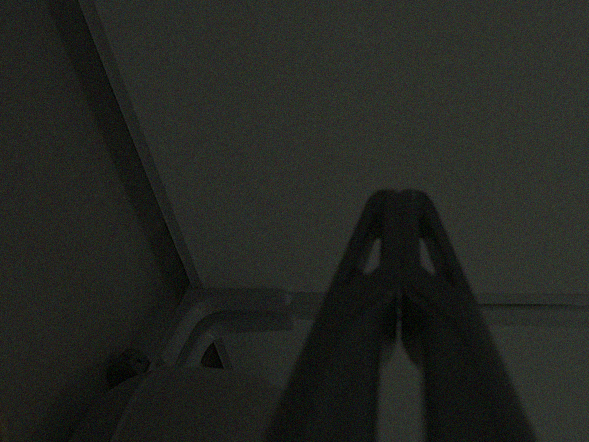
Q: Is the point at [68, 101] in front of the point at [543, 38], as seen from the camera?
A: nope
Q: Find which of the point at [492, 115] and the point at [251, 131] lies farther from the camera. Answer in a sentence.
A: The point at [251, 131] is further.
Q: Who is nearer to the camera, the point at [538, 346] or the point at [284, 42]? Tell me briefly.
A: Going with the point at [284, 42].
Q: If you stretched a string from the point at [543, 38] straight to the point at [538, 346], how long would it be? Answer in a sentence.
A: My estimate is 52.8 cm.
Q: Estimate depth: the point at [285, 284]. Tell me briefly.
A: About 94.1 cm from the camera.
